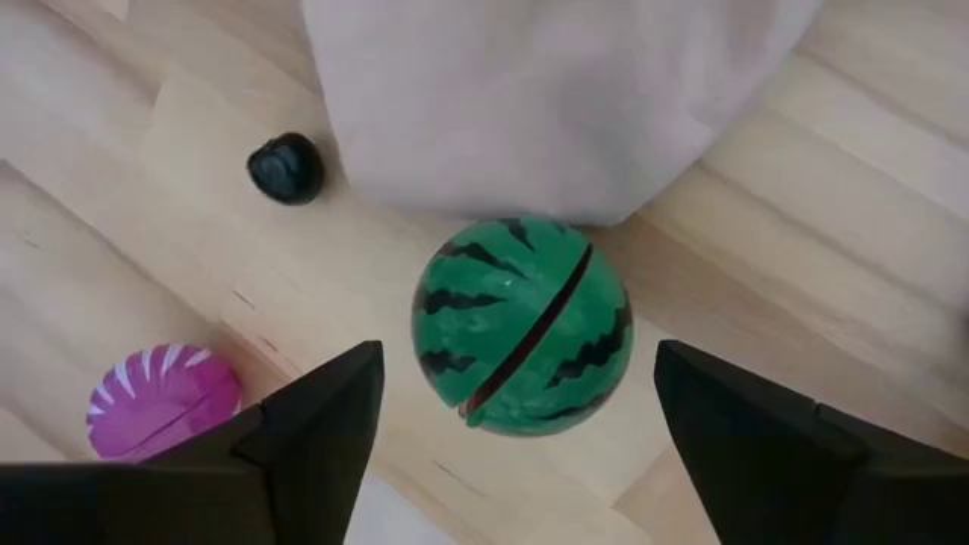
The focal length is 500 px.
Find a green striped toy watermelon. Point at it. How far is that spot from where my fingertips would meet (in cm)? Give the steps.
Where the fingertips would meet: pixel (527, 360), depth ≈ 10.9 cm
Green striped toy watermelon: pixel (523, 312), depth ≈ 12.2 cm
Ahead = object depth − fingertip depth = 12.2 − 10.9 = 1.3 cm
Right of the fingertips ≈ 0.0 cm
Down from the fingertips ≈ -1.0 cm
Straight-line distance = √(ahead² + right² + down²) = √(1.3² + 0.0² + (-1.0)²) = 1.6 cm
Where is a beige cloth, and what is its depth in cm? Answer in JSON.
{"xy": [520, 106], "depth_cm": 14.3}
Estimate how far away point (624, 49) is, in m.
0.120
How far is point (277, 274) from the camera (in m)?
0.206
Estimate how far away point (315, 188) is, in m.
0.181
